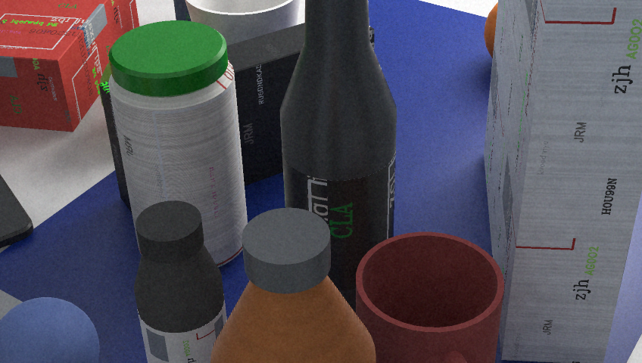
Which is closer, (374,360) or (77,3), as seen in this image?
(374,360)

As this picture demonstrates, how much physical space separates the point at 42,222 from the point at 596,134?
0.379 m

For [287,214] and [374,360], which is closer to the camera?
[287,214]

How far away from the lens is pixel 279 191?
2.161ft

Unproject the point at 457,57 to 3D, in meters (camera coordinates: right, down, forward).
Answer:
(0.116, -0.106, 0.805)

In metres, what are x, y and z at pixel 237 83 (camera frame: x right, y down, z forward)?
(-0.054, -0.064, 0.615)

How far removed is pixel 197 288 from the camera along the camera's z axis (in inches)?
17.32

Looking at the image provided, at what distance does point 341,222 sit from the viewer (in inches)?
19.32

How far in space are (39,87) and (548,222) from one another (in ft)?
1.350

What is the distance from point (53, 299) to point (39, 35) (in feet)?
0.955

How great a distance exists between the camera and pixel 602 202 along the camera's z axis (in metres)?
0.457

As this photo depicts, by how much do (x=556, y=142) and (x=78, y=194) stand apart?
359 mm

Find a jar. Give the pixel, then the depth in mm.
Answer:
[181,126], 520 mm

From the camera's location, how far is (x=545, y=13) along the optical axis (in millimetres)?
403

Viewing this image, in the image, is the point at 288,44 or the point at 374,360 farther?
the point at 288,44

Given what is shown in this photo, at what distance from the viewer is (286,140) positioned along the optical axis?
1.572ft

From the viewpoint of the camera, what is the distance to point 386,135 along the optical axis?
473 millimetres

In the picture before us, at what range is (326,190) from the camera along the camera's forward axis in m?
0.479
